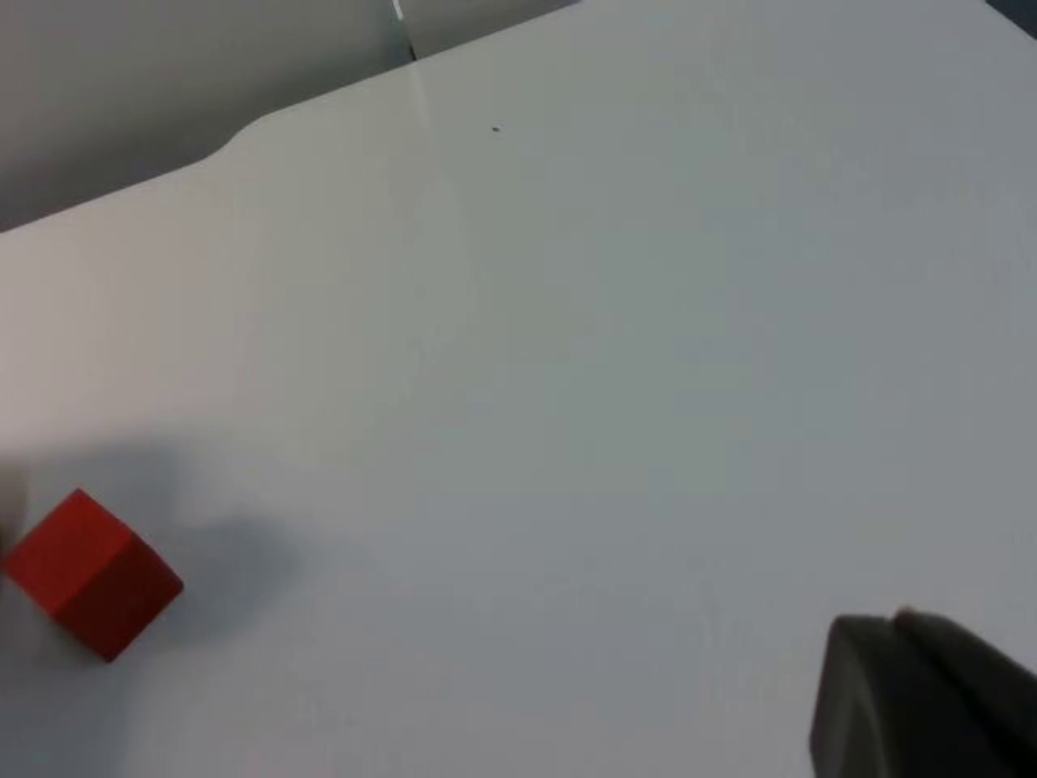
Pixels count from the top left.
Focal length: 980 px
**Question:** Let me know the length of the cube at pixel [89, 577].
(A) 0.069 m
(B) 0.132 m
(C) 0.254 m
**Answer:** (A)

